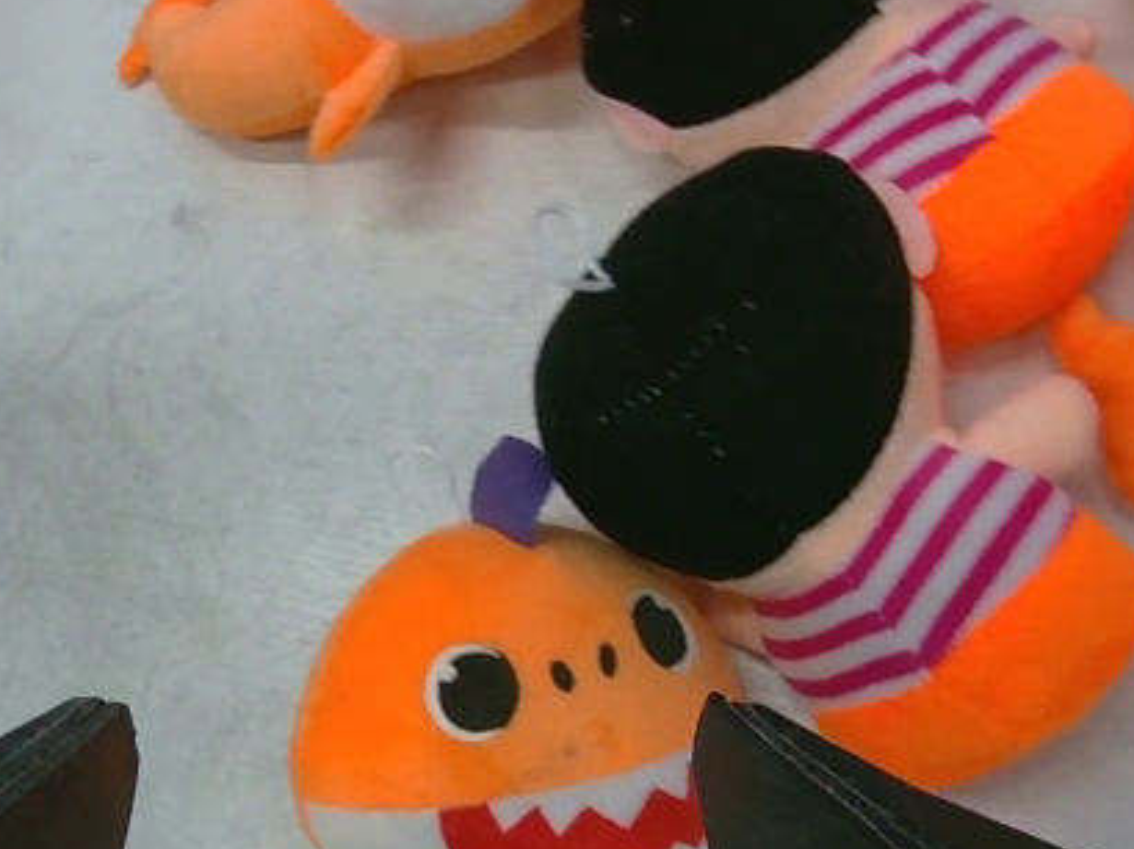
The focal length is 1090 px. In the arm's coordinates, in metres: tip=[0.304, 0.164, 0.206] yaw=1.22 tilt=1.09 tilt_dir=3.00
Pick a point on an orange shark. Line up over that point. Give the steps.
Orange shark: pixel (355, 6)
Going straight down, the gripper lands at: (590, 741)
Offset right in the image ~ -0.076 m
Offset up in the image ~ 0.240 m
Image right, in the arm's axes = (cos(yaw), sin(yaw)) = (cos(1.22), sin(1.22)) = (0.344, 0.939)
Image up, in the arm's axes = (-sin(yaw), cos(yaw)) = (-0.939, 0.344)
Move = offset right * image right + offset up * image up = -0.076 * (0.344, 0.939) + 0.240 * (-0.939, 0.344) = (-0.252, 0.011) m
Target = tip + move = (0.304, 0.164) + (-0.252, 0.011) = (0.052, 0.175) m
Distance to move = sqrt((-0.252)**2 + 0.011**2) = 0.252 m
Lined up before the move (within 0.02 m)? 0.252 >= 0.02, so no
